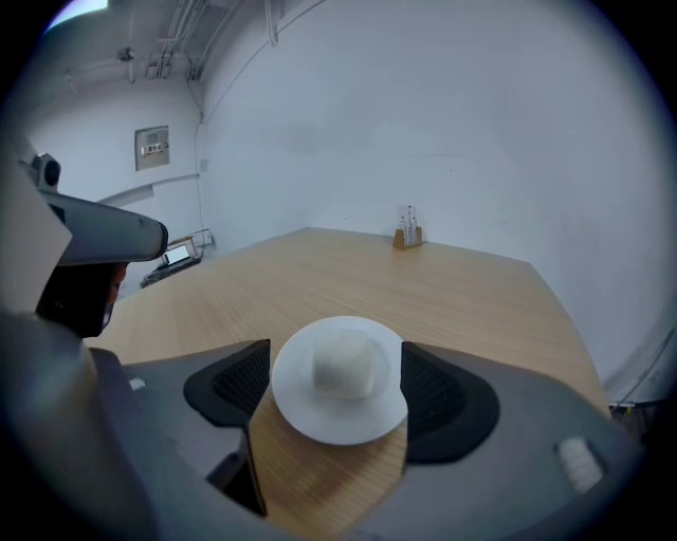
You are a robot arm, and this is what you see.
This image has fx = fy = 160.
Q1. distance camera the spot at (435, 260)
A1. 37.1 cm

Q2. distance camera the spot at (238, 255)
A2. 50.7 cm

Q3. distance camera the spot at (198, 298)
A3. 28.0 cm

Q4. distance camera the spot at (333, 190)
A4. 64.3 cm

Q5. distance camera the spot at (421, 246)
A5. 46.2 cm

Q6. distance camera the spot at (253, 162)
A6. 87.7 cm

